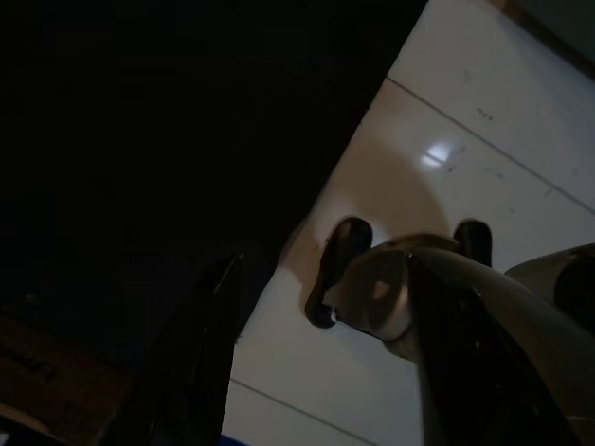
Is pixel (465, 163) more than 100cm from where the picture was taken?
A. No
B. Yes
A
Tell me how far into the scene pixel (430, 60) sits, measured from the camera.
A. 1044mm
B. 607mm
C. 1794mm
B
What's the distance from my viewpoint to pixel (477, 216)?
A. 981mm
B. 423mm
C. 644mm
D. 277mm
C
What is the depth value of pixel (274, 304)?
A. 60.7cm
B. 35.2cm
A
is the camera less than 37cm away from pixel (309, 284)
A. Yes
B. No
B
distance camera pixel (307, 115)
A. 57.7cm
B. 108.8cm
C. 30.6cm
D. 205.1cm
A
